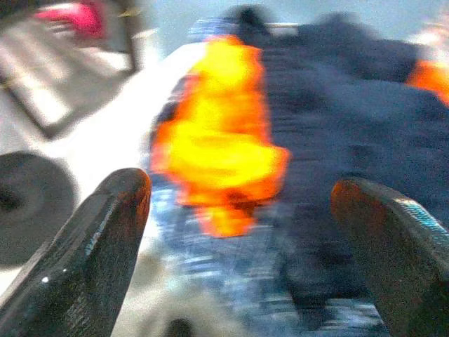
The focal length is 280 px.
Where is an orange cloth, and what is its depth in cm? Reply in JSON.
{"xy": [217, 158], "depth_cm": 19.2}
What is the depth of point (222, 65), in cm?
20.9
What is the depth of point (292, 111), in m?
0.216
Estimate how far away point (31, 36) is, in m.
0.958
